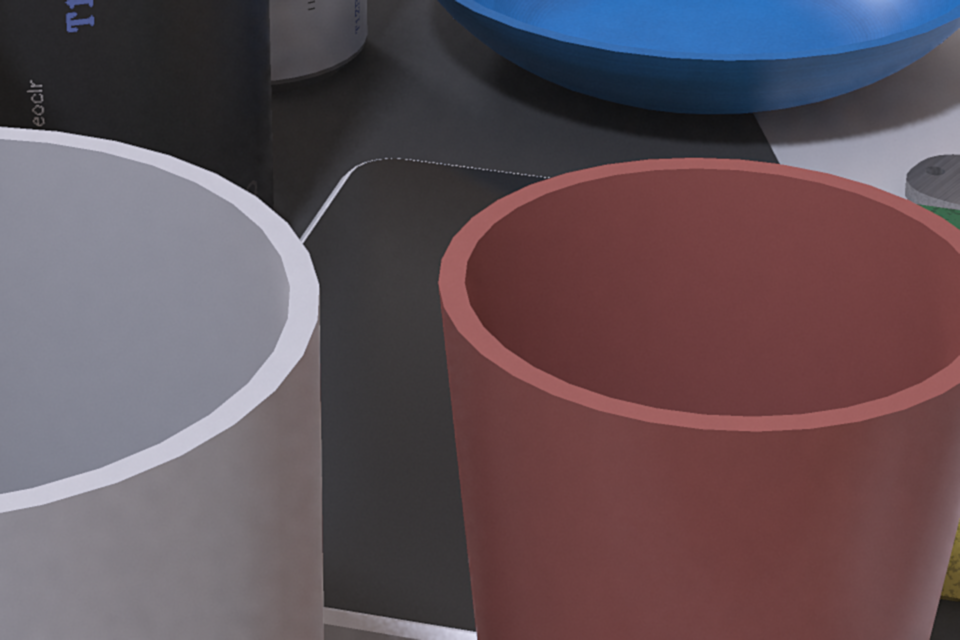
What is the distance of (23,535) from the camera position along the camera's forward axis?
0.826 ft

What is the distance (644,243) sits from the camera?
35.0 cm

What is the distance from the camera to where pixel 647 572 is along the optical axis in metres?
0.306

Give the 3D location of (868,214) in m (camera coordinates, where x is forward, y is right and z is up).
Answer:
(0.342, 0.048, 0.013)

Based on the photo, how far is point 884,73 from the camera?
0.564 metres

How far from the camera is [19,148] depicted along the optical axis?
1.040 ft

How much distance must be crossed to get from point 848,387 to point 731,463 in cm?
5.9

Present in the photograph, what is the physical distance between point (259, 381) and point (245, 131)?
23.6cm

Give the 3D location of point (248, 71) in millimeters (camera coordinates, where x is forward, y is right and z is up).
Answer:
(498, -41, 44)

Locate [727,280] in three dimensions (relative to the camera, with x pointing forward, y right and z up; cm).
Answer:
(35.3, 3.1, 0.5)

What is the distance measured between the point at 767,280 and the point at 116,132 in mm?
162

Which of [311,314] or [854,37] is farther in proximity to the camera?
[854,37]

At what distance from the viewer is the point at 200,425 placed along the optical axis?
0.263 metres

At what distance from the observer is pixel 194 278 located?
12.38 inches

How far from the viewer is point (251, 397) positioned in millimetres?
268

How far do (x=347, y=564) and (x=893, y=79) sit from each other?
0.751 ft

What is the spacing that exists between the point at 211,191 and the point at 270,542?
1.88 inches

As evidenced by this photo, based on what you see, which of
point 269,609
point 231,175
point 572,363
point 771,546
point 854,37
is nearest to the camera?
point 269,609

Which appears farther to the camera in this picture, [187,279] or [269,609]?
[187,279]

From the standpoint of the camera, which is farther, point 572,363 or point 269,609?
point 572,363

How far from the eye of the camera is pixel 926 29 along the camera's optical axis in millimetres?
556

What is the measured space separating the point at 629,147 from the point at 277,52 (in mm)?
76

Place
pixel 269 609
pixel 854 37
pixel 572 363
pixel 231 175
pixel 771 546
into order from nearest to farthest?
pixel 269 609, pixel 771 546, pixel 572 363, pixel 231 175, pixel 854 37
